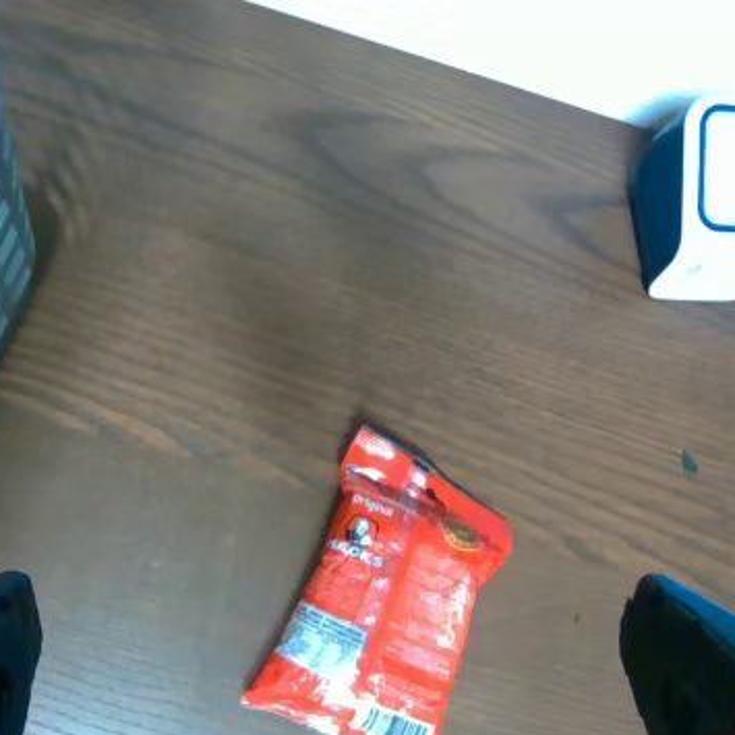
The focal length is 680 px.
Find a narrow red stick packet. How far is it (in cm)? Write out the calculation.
Position in the image: (359, 671)
Edge pixels: (315, 569), (467, 634)
Size in pixels = √((467 - 315)² + (634 - 569)²) = 165 px
Actual size ≈ 9.3 cm
Distance from the camera = focal length · actual size / size in pixels = 680 · 9.3 / 165 = 38.3 cm
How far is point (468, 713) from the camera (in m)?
0.39
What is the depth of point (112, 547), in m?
0.39
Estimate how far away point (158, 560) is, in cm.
39.2
